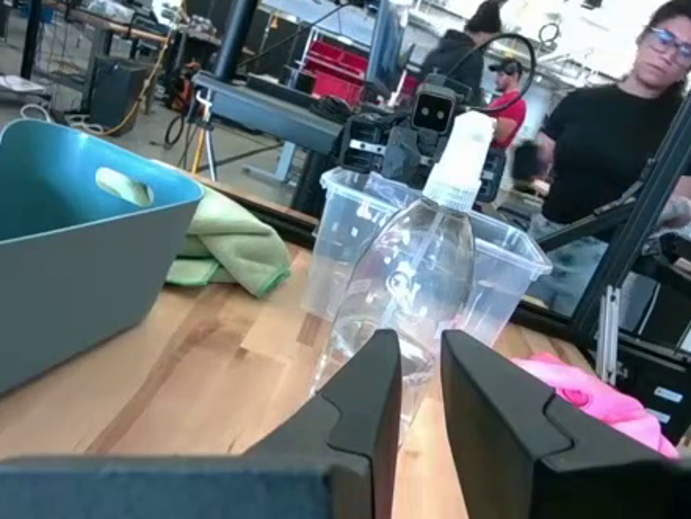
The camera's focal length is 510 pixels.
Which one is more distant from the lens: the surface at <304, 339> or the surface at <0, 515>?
surface at <304, 339>
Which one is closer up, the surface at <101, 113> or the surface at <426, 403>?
surface at <426, 403>
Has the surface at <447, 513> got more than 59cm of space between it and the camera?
no
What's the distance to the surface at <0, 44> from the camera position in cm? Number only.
482.2
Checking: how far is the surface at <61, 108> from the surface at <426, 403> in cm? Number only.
475.5
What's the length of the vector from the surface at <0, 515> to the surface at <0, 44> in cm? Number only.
605.3
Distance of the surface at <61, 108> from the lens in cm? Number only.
432.7
